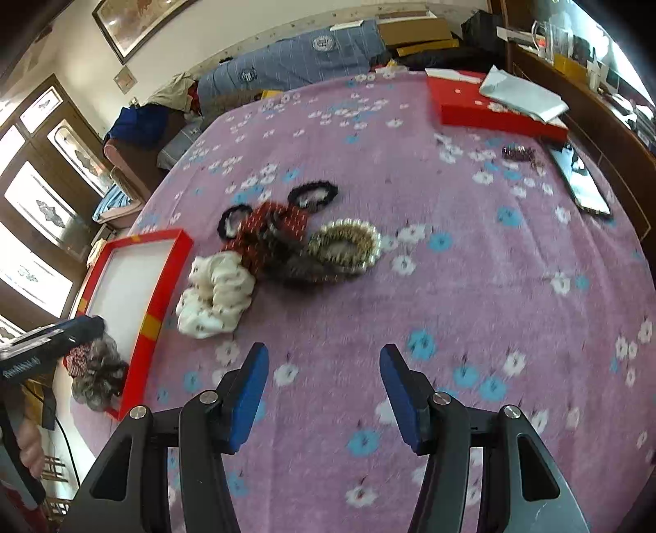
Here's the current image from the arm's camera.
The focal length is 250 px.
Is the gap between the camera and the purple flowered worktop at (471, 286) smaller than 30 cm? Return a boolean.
True

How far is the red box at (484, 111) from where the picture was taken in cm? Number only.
25.1

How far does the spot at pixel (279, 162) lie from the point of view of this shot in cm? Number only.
35.2

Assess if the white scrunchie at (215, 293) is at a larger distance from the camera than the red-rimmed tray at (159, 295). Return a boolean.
False

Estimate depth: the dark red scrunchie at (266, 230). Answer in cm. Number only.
22.9

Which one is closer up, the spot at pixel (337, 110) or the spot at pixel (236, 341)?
spot at pixel (236, 341)

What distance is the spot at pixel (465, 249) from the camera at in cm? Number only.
20.3

